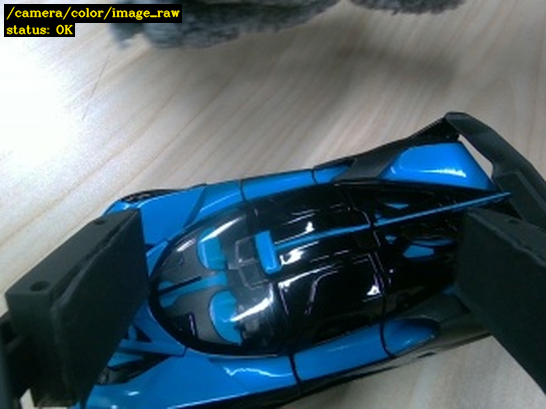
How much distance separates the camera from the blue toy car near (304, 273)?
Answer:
approx. 93 millimetres
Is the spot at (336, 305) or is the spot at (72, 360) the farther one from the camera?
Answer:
the spot at (336, 305)
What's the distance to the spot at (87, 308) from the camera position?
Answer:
approx. 64 millimetres
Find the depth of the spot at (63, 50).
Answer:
approx. 187 millimetres
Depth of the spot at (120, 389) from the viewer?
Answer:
approx. 80 millimetres
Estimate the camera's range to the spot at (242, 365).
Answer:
approx. 90 millimetres
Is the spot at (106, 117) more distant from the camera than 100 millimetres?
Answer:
yes
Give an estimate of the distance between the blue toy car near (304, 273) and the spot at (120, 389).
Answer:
approx. 49 millimetres
